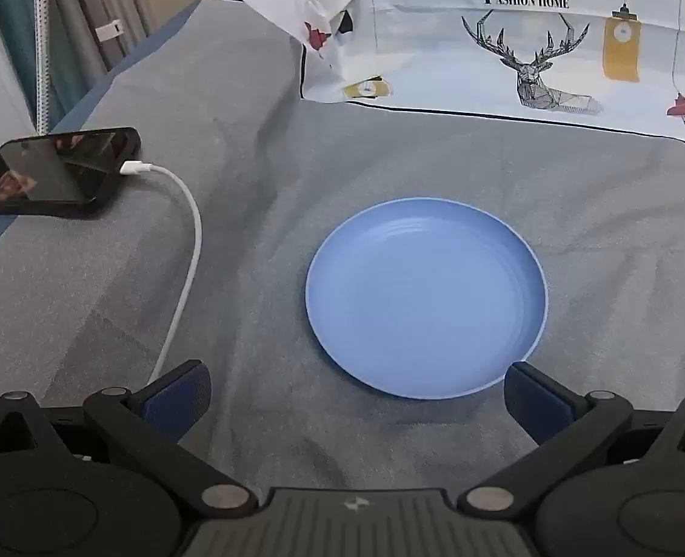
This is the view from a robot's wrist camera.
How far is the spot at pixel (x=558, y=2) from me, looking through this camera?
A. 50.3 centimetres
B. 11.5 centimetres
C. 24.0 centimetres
A
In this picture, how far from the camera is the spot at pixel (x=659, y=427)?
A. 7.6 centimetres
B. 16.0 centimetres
A
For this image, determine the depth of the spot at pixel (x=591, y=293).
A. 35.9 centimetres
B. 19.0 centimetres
A
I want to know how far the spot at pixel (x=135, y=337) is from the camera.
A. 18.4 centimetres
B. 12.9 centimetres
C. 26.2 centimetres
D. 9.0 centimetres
C
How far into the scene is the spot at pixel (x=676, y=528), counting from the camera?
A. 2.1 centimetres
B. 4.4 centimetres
B
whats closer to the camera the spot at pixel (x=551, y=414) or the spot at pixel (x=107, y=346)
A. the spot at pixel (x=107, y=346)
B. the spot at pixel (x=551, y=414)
B
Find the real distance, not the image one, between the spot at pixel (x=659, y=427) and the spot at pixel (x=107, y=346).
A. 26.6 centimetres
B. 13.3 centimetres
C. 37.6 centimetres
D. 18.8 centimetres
A
